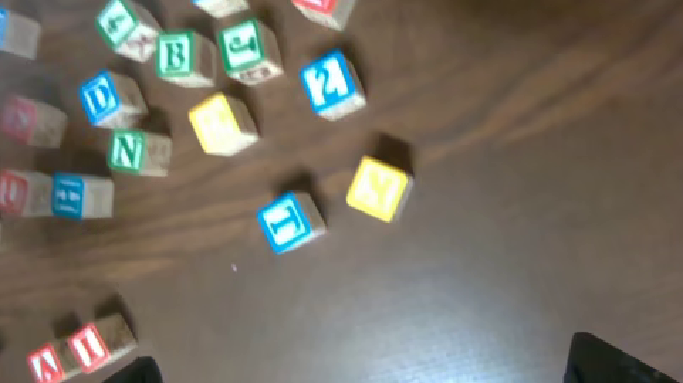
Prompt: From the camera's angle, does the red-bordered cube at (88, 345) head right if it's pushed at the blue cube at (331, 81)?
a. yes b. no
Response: a. yes

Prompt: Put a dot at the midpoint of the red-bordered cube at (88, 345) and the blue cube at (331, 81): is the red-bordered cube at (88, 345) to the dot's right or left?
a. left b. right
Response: a. left

